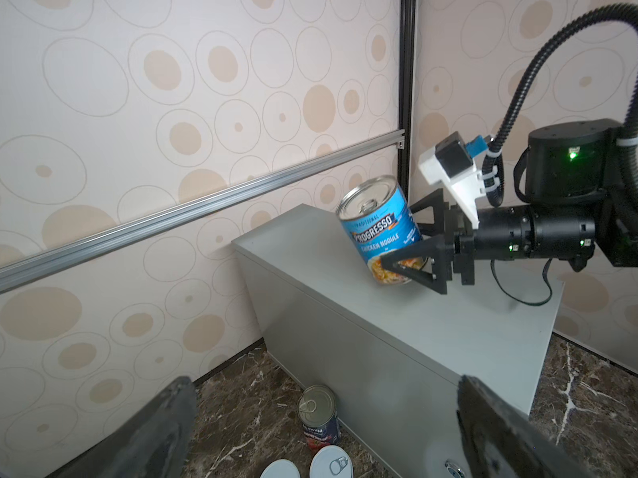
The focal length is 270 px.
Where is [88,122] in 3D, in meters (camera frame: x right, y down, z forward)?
(-0.388, -0.185, 0.463)

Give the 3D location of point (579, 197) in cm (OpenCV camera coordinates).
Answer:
(23.8, -3.5, 23.7)

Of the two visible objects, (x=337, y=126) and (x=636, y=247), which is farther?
(x=337, y=126)

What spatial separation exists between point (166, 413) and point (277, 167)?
654 mm

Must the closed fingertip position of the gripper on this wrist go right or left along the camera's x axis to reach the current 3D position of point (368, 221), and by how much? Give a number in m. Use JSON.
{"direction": "right", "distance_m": 0.057}

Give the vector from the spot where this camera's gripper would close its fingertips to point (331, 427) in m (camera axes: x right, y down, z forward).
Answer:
(0.023, 0.281, 0.411)

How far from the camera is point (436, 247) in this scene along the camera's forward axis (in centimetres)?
27.2

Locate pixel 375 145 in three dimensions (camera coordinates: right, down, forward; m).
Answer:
(0.178, -0.273, 0.829)

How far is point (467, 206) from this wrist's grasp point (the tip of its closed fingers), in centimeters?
24.6

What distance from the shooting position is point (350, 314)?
0.36m

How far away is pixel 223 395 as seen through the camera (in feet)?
2.22

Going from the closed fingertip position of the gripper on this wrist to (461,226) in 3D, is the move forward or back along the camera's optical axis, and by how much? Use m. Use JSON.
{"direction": "forward", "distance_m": 0.185}

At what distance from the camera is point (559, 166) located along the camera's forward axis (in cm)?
23.0

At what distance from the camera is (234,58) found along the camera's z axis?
1.820ft

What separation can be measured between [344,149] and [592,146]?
0.60 metres

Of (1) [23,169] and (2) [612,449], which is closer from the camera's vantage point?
(1) [23,169]

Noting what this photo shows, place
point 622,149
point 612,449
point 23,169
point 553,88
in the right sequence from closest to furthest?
point 622,149
point 23,169
point 612,449
point 553,88

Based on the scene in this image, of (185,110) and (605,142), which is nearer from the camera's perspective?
(605,142)

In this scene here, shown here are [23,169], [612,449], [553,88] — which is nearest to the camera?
[23,169]

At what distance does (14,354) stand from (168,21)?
630 mm

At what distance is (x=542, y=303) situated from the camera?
32.0cm

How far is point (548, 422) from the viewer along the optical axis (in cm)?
52.6

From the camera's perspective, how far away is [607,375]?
57.7cm

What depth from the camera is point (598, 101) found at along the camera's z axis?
0.51 metres

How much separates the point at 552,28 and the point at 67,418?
4.196 ft

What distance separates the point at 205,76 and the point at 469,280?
57.6 cm

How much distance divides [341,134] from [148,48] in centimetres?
47.0
